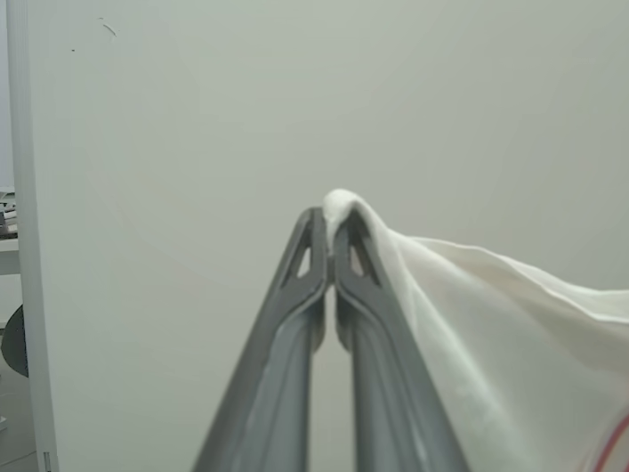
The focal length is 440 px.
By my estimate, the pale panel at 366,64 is 61.8 cm from the camera.
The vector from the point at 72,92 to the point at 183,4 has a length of 19.8 cm.
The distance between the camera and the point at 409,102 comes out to 63.2 cm.
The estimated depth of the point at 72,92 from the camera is 57.6 cm.
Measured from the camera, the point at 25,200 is 58.2 cm away.
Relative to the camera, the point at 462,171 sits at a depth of 65.4 cm.
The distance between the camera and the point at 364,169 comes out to 63.6 cm.
